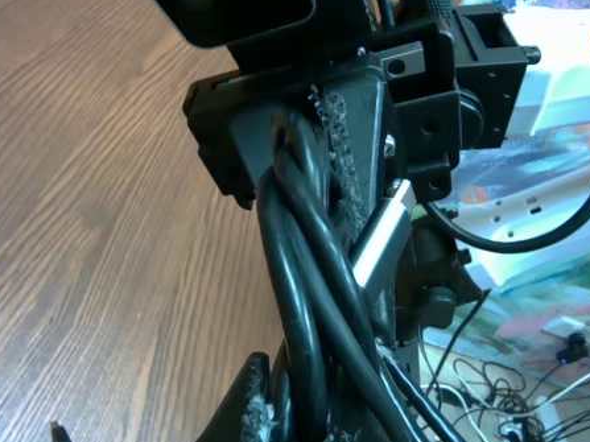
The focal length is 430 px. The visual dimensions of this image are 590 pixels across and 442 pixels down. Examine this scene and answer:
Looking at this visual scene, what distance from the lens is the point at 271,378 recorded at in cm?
8.0

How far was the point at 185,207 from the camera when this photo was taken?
1.668 ft

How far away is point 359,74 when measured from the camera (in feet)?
0.449

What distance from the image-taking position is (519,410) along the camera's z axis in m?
1.422

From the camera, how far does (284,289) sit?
7.7 cm

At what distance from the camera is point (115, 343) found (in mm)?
388

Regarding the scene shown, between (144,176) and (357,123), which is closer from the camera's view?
(357,123)

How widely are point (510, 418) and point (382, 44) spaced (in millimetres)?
1606

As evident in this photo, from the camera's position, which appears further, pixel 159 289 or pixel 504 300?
pixel 504 300

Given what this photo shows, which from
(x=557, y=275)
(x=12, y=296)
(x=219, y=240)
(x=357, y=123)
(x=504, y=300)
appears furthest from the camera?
(x=504, y=300)

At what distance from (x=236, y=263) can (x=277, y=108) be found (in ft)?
1.183

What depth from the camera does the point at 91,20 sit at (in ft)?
2.185

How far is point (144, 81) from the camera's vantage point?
62.2 centimetres

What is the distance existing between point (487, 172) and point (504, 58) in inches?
34.17

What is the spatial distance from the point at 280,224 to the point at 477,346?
1575 millimetres

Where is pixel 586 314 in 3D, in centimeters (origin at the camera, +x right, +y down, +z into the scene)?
(85.5, 27.4, 122.4)

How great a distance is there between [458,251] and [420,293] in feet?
0.161

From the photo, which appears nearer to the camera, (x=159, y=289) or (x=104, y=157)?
(x=159, y=289)

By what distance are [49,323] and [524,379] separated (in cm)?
160.4

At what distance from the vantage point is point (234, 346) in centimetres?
42.4

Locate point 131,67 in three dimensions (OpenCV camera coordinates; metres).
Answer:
(-0.238, -0.223, 0.630)

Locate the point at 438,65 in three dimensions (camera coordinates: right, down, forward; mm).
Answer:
(51, -55, 150)

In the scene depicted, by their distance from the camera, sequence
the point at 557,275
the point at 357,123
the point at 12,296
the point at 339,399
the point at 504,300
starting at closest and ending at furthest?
1. the point at 339,399
2. the point at 357,123
3. the point at 12,296
4. the point at 557,275
5. the point at 504,300
